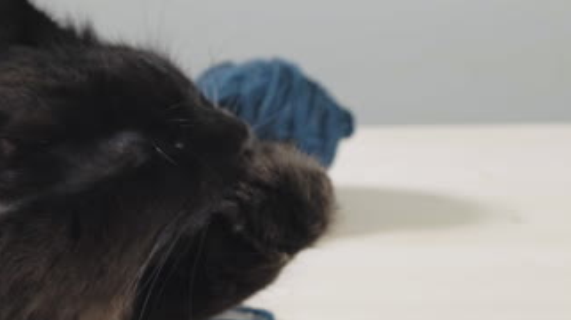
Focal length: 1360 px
**So how far away from us is the blue ball of yarn in this picture?**
Roughly 65.4 centimetres

